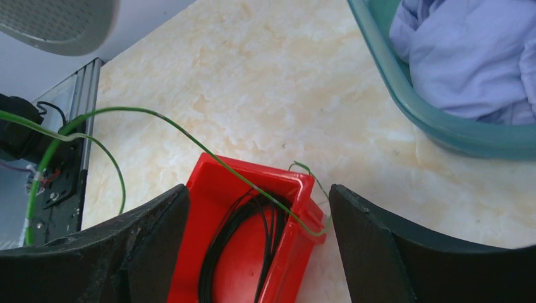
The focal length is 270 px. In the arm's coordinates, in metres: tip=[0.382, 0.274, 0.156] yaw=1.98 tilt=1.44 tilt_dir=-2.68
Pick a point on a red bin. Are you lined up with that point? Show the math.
Red bin: pixel (287, 259)
Where the gripper would land if lowered straight down: (294, 224)
Gap right in the picture ≈ -0.008 m
Gap up in the picture ≈ -0.023 m
Picture right, in the arm's axes = (cos(yaw), sin(yaw)) = (cos(1.98), sin(1.98)) = (-0.398, 0.917)
Picture up, in the arm's axes = (-sin(yaw), cos(yaw)) = (-0.917, -0.398)
Move = gap right * picture right + gap up * picture up = -0.008 * (-0.398, 0.917) + (-0.023) * (-0.917, -0.398) = (0.024, 0.002) m
Target = tip + move = (0.382, 0.274) + (0.024, 0.002) = (0.406, 0.276) m
Length of the move = sqrt(0.024^2 + 0.002^2) = 0.024 m
Lined up (within 0.02 m)? 0.024 >= 0.02, so no
